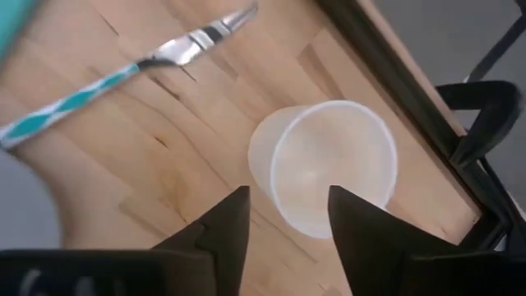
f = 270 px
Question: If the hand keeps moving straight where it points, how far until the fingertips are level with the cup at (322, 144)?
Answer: ~13.5 centimetres

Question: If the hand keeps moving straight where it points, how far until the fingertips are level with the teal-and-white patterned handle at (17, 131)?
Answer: ~8.4 centimetres

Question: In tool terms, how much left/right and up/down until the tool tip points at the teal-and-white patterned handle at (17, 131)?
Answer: Left: 18.6 centimetres; up: 0.1 centimetres

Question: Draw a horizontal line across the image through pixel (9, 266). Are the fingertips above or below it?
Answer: Above

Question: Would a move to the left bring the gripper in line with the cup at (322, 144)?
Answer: No

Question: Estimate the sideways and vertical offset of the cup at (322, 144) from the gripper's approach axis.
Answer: Right: 4.3 centimetres; down: 2.6 centimetres

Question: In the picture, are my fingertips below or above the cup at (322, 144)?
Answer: Below

